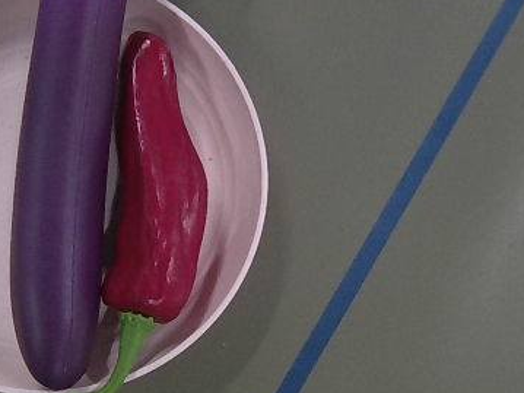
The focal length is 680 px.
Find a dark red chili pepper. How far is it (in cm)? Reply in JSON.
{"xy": [162, 174], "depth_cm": 30.3}
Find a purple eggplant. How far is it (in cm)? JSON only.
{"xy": [59, 216], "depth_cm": 29.1}
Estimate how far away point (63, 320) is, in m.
0.293
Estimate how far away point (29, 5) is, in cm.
32.1
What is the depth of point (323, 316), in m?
0.344
